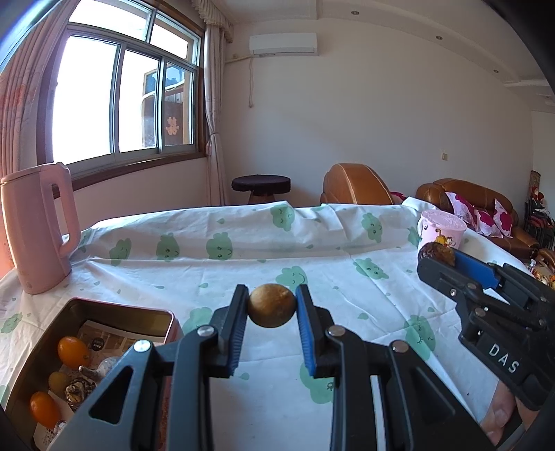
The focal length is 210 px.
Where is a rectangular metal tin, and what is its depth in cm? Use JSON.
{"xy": [114, 307], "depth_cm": 16.2}
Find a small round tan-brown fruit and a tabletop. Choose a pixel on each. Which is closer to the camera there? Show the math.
Small round tan-brown fruit: at (271, 305), depth ≈ 10.3 cm
Tabletop: at (243, 264), depth ≈ 32.5 cm
Compare the depths: 10.3 < 32.5
Closer to the camera: small round tan-brown fruit
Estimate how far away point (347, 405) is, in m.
0.042
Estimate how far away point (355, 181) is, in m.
1.237
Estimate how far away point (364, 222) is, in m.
0.383
